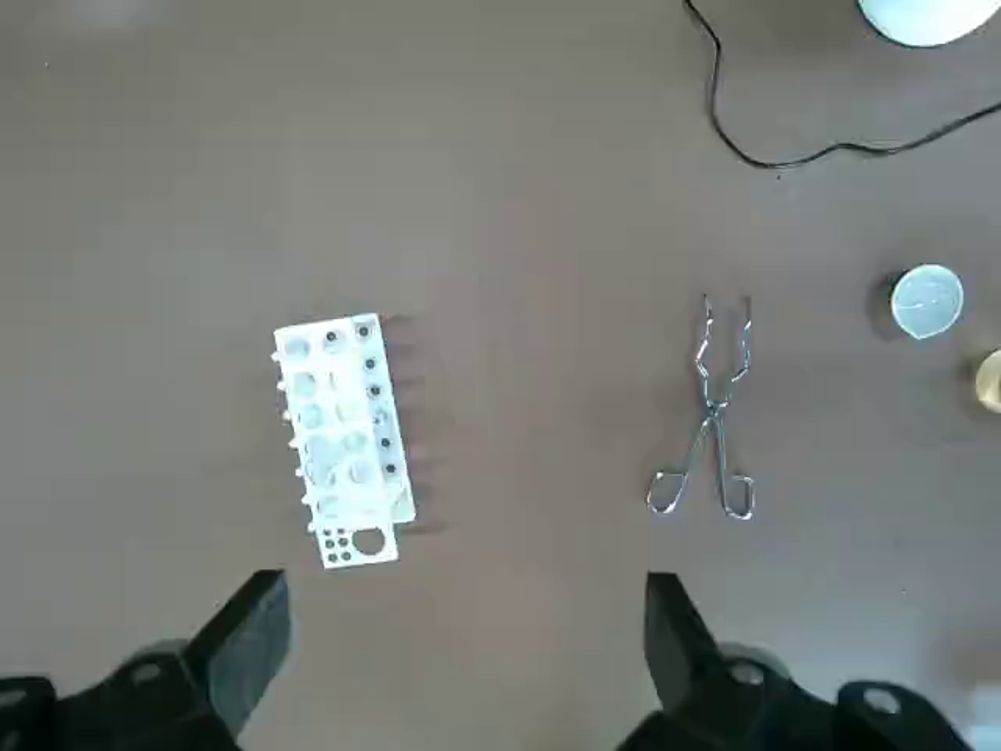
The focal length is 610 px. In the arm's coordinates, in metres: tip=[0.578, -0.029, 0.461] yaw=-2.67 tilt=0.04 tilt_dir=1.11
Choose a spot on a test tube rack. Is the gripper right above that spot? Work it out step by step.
Test tube rack: pixel (346, 443)
Going straight down, the gripper lands at: (515, 366)
Gap right in the picture ~ -0.148 m
Gap up in the picture ~ -0.058 m
Picture right, in the arm's axes = (cos(yaw), sin(yaw)) = (cos(-2.67), sin(-2.67)) = (-0.891, -0.454)
Picture up, in the arm's axes = (-sin(yaw), cos(yaw)) = (0.454, -0.891)
Move = gap right * picture right + gap up * picture up = -0.148 * (-0.891, -0.454) + (-0.058) * (0.454, -0.891) = (0.106, 0.119) m
Goal = tip + move = (0.578, -0.029) + (0.106, 0.119) = (0.684, 0.090) m
Distance to move = sqrt(0.106**2 + 0.119**2) = 0.159 m
Lined up (within 0.02 m)? 0.159 >= 0.02, so no
